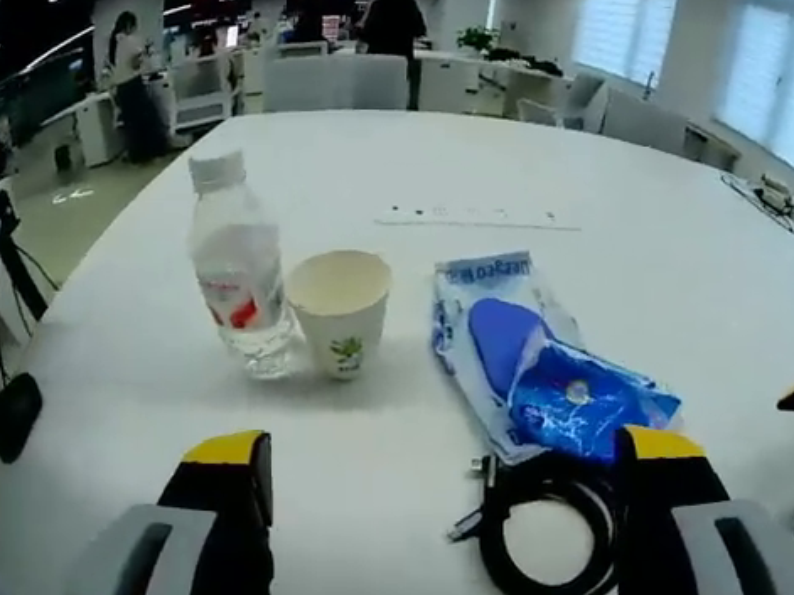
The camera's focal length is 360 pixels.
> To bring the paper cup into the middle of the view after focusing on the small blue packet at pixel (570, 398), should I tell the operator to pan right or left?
left
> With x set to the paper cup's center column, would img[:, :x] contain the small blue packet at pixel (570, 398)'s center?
no
